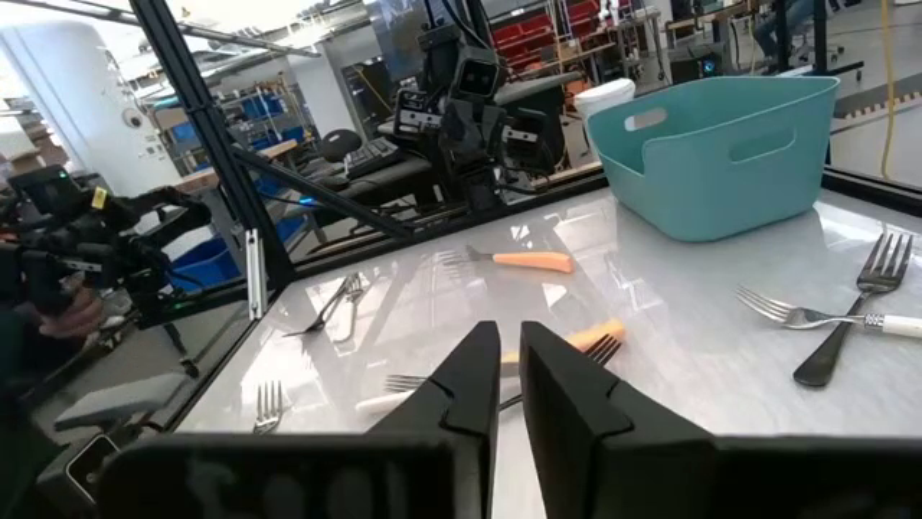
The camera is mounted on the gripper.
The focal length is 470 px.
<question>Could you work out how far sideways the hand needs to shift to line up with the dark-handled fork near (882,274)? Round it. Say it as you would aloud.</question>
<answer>right by thirty centimetres</answer>
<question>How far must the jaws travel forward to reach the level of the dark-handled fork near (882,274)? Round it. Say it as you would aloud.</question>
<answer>twenty-three centimetres</answer>
